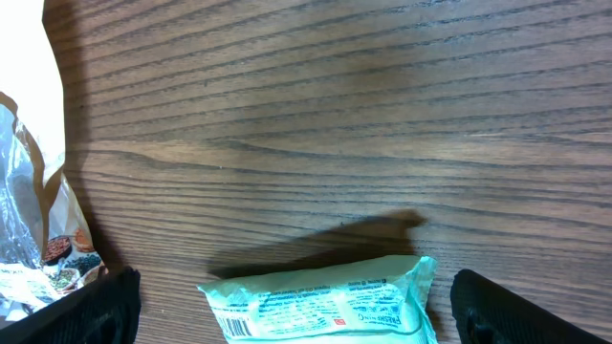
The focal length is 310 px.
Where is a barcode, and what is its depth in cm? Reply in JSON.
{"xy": [234, 326], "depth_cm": 16.1}
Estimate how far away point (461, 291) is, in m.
0.089
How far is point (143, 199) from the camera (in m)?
0.180
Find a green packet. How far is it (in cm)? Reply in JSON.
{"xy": [351, 304], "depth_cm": 14.0}
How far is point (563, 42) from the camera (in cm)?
11.3
